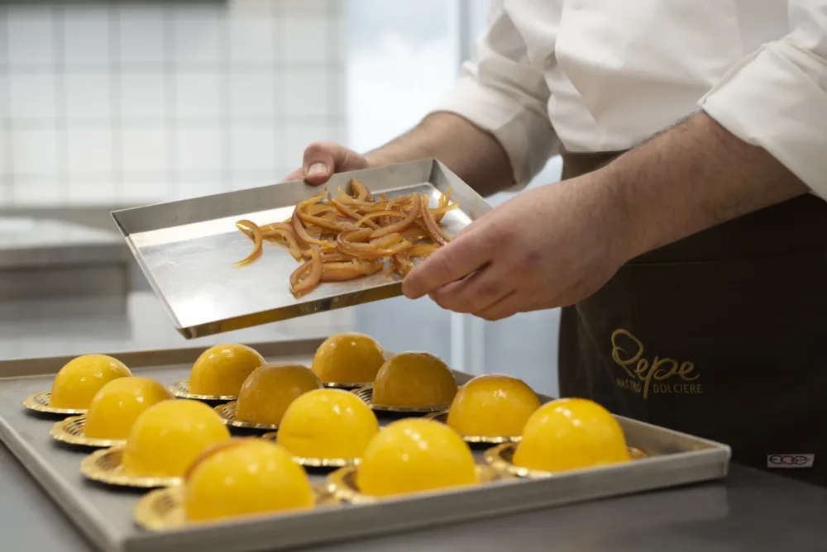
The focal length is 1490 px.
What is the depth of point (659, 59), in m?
1.196
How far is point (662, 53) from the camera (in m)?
1.194
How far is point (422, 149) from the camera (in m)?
1.470
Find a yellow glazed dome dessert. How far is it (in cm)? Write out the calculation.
Location: (244, 482)
Edges: (184, 487), (307, 477)
Apparent size = √((307 − 184)² + (487 − 477)²) = 123 px
Actual size ≈ 7.2 cm
Depth = focal length × actual size / apparent size = 1490 × 7.2 / 123 = 87.2 cm
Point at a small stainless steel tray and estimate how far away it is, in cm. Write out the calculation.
Location: (261, 285)
Edges: (145, 272), (486, 202)
Apparent size = √((486 − 145)² + (272 − 202)²) = 348 px
Actual size ≈ 28.2 cm
Depth = focal length × actual size / apparent size = 1490 × 28.2 / 348 = 120.7 cm
